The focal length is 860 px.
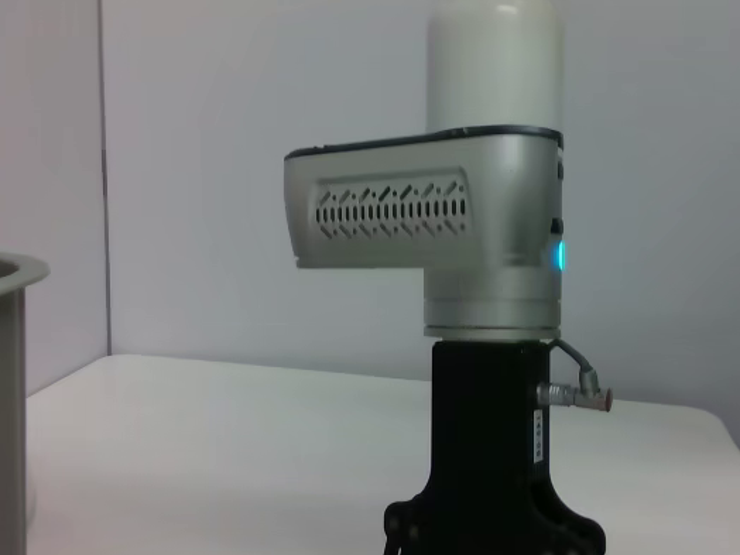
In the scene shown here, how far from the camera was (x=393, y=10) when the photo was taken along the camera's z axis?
76.6 cm

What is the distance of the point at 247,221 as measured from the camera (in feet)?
2.688

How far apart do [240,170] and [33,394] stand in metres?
0.272

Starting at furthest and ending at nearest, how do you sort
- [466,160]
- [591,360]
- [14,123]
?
[591,360] → [14,123] → [466,160]

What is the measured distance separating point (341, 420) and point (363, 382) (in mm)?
106

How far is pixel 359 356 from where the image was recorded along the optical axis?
83.5 centimetres

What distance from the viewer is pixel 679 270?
0.774 m

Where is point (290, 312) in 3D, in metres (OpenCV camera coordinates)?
(-0.078, 0.034, 0.834)

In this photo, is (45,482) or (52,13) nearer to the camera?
(45,482)

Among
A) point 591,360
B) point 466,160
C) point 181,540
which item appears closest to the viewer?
point 466,160

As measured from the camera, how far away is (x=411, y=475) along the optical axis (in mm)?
594

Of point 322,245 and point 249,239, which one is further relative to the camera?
point 249,239

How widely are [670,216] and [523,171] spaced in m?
0.512

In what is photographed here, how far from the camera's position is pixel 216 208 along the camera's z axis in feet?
2.689

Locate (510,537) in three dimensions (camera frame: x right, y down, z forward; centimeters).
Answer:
(5.1, 9.4, 31.2)

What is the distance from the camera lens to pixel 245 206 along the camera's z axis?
32.16 inches

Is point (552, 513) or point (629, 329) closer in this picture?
point (552, 513)

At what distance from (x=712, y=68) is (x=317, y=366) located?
1.451 ft

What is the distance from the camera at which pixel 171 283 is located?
84.0 cm

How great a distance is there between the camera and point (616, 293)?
0.787 m

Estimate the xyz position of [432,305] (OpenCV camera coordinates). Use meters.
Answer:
(0.024, 0.011, 0.323)

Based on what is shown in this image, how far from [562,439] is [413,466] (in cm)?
13.7

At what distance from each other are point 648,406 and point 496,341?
50.5cm
